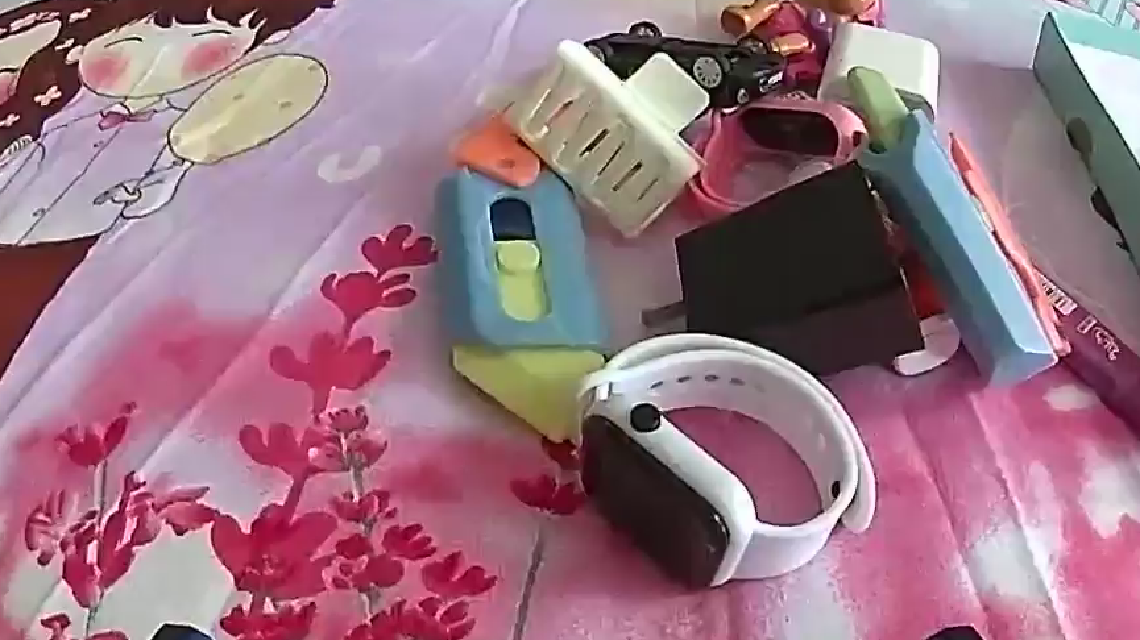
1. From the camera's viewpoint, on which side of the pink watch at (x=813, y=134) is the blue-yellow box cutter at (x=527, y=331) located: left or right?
left
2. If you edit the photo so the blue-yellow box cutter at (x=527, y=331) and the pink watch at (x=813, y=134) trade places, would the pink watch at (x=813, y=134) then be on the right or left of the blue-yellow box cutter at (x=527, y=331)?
left
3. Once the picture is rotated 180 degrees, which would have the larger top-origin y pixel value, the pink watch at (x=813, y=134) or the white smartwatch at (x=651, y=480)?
the pink watch
